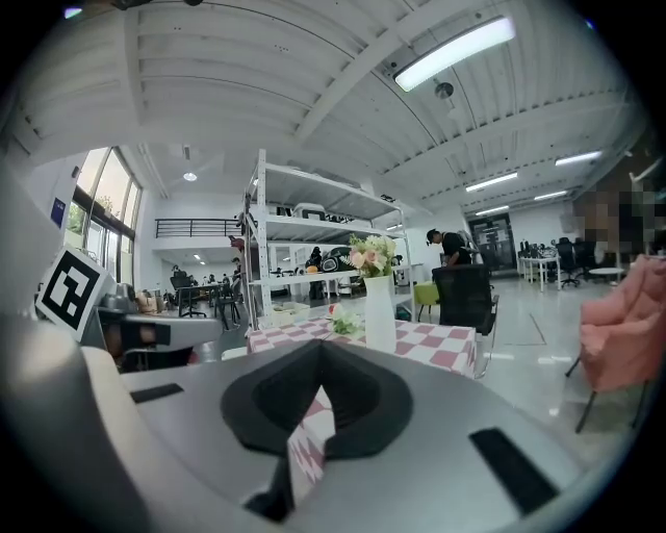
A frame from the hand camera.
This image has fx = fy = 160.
Prompt: Estimate how far from the lens the surface at (431, 348) is. (in feet)
Response: 1.3ft.

Prompt: Is the gap between the camera and the vase seen at (378, 312) smaller than 0.7ft? Write 1 for yes and 0 for no.
Response: 0

Prompt: Need to know the nearer one: the surface at (409, 312) or the surface at (323, 201).
Response: The surface at (323, 201).

Prompt: Depth-wise, which is further back, the surface at (329, 326) or the surface at (288, 157)?
Response: The surface at (288, 157).

Prompt: In terms of depth, which comes first from the camera: the surface at (387, 137) or the surface at (436, 357)?
Response: The surface at (436, 357).

